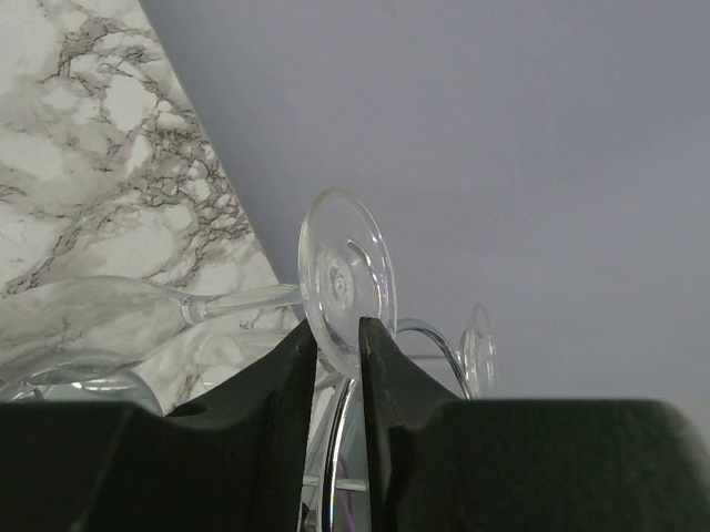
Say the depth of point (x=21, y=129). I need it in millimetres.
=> about 284 mm
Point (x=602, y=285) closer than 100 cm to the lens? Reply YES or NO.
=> YES
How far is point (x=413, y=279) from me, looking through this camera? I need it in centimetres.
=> about 53.7 cm
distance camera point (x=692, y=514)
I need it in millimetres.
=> about 29 mm
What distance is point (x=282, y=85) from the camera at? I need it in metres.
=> about 0.440 m
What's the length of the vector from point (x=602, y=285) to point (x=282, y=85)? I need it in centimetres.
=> about 39.7 cm
